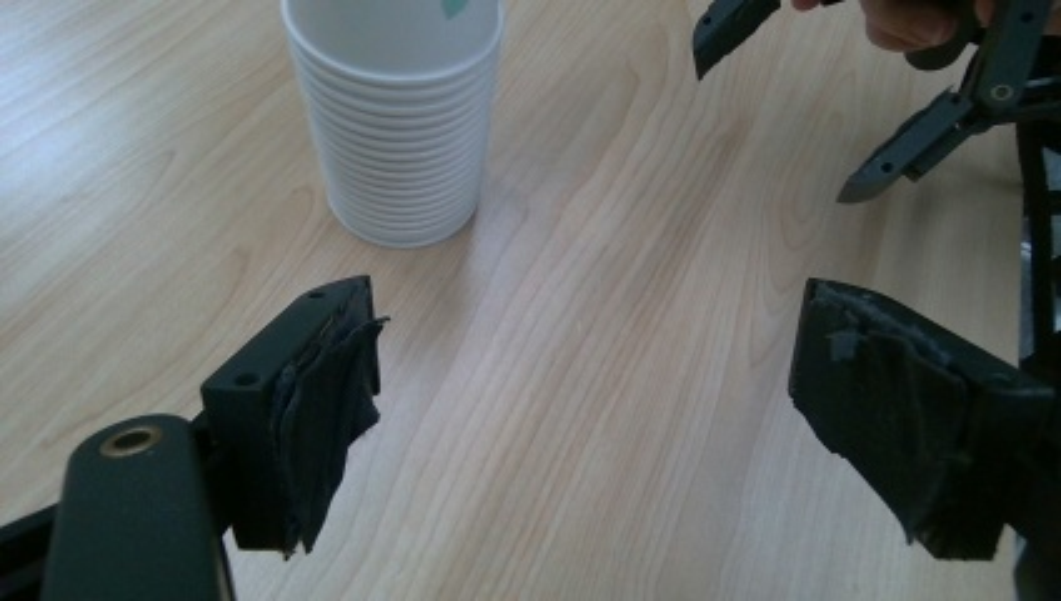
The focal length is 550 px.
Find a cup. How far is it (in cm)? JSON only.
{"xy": [391, 56], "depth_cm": 16.2}
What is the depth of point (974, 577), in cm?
21.9
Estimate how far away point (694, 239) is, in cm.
27.7
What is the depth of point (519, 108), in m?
0.301
